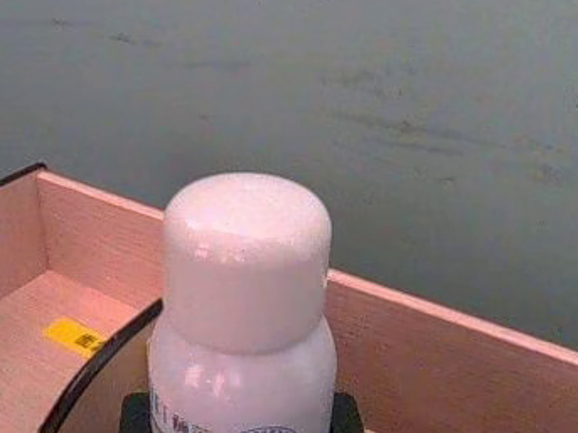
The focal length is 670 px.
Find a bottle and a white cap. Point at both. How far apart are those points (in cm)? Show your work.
Bottle: at (240, 346), depth: about 12.2 cm
White cap: at (248, 236), depth: about 11.5 cm
Difference across the image: about 2.0 cm
Depth difference = 12.2 - 11.5 = 0.7 cm
Distance = sqrt(difference across the image^2 + depth difference^2) = sqrt(2.0^2 + 0.7^2) = 2.1 cm
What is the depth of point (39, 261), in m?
0.32
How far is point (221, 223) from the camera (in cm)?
11.7
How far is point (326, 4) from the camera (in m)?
0.28
